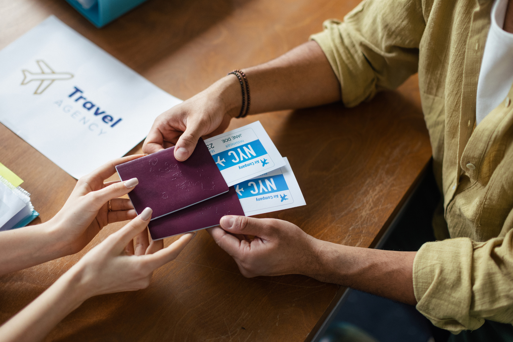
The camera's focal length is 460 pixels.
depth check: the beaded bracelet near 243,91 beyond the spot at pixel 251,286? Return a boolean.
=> True
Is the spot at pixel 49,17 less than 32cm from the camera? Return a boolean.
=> False
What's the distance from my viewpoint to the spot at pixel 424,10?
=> 59.8cm
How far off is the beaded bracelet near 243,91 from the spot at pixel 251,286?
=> 27.0cm
